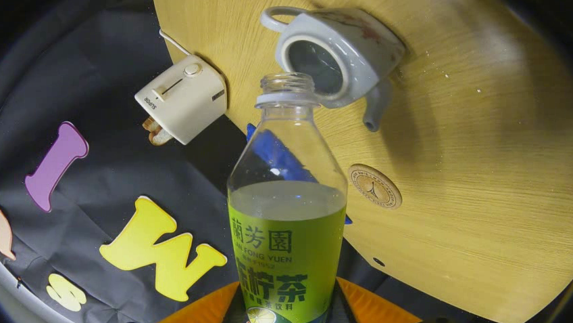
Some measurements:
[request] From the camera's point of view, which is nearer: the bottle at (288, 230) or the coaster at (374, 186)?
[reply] the bottle
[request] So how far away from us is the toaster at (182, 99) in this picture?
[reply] about 34.2 cm
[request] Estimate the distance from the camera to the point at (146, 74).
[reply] about 50.7 cm
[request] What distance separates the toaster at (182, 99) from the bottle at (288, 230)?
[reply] about 35.9 cm
